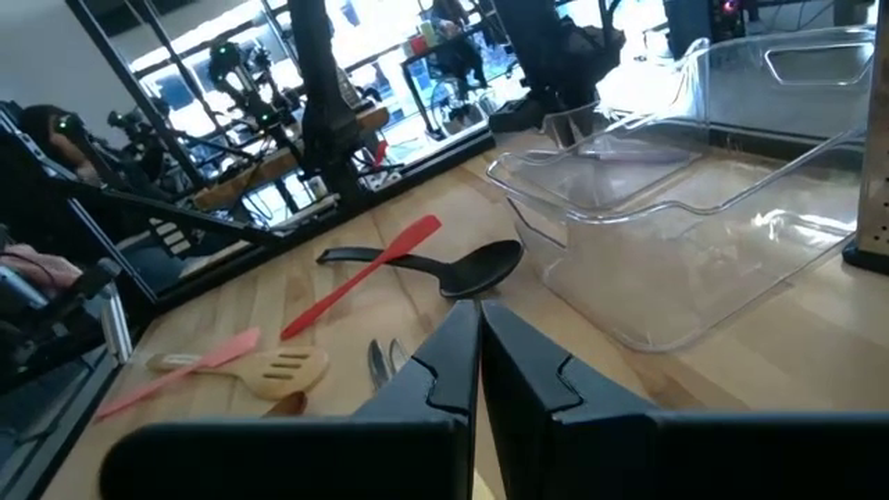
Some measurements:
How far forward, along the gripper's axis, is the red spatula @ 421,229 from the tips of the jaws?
35.8 cm

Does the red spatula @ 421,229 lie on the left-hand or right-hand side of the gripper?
left

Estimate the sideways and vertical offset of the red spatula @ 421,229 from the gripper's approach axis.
3.4 cm left, 9.6 cm down

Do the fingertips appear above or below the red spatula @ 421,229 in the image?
below

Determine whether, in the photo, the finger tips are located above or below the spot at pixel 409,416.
above

